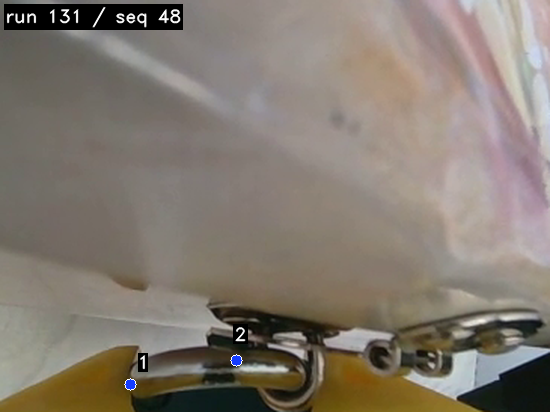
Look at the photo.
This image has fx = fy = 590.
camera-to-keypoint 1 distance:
7.8 cm
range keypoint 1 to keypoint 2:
1.6 cm
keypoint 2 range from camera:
7.2 cm
